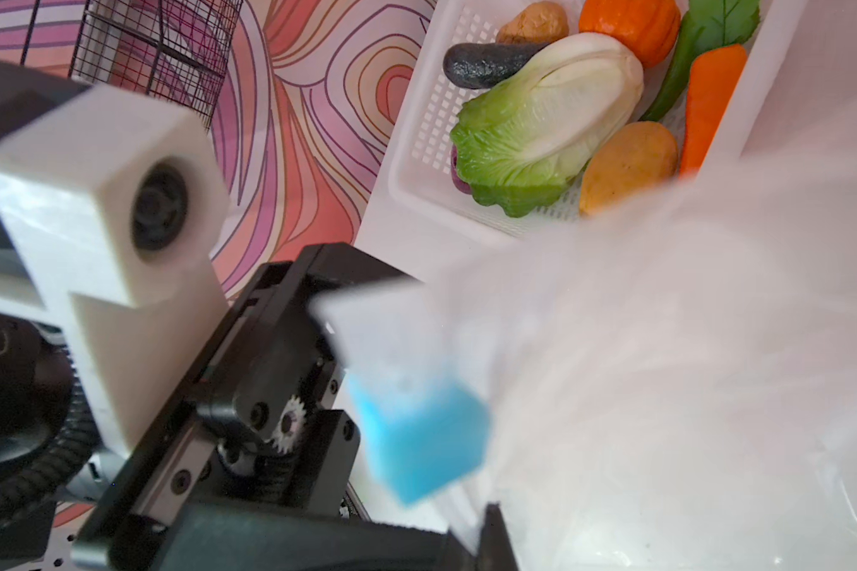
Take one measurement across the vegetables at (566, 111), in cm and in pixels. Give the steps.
True size: about 18.3 cm
Edges: (466, 182), (638, 61)
Apparent size = sqrt((638 - 466)^2 + (182 - 61)^2) = 210 px
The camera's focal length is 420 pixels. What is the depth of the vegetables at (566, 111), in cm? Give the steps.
Depth = focal length * true size / apparent size = 420 * 18.3 / 210 = 36.6 cm
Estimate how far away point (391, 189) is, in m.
0.472
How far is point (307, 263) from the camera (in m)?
0.160
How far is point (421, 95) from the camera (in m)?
0.471
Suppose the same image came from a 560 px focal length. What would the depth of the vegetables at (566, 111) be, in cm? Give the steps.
Depth = focal length * true size / apparent size = 560 * 18.3 / 210 = 48.8 cm
